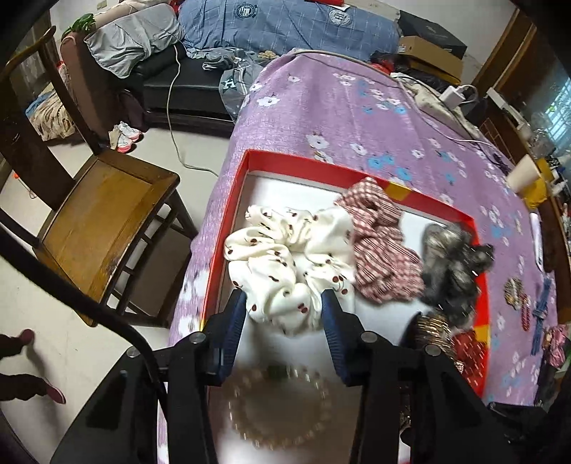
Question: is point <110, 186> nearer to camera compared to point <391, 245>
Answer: no

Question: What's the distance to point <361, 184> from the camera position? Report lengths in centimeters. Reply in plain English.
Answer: The depth is 15.8 centimetres.

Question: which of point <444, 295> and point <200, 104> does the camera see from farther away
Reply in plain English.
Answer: Point <200, 104> is the more distant one.

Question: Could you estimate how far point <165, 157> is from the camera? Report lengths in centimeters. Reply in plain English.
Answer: Close to 108.2 centimetres.

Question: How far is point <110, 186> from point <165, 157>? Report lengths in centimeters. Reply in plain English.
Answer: That's roughly 73.6 centimetres.

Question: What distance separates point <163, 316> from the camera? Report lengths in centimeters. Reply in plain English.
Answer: Depth: 74.6 centimetres.

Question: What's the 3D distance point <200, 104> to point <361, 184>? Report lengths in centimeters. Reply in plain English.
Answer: Estimated: 110.9 centimetres.

